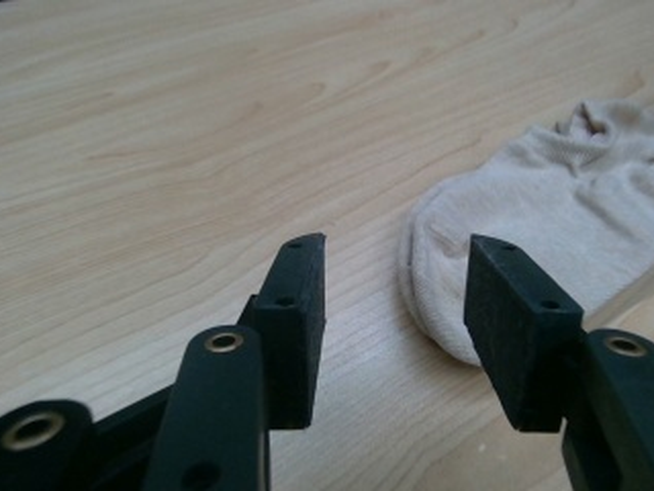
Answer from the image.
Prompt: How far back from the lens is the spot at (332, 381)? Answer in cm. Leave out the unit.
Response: 16.2

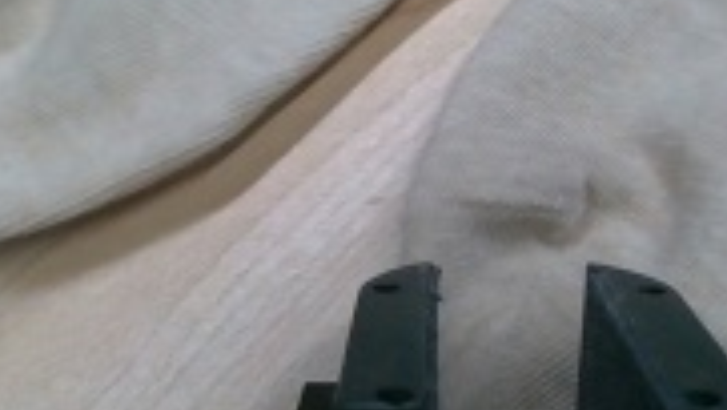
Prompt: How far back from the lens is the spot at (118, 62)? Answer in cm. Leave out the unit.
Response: 14.0

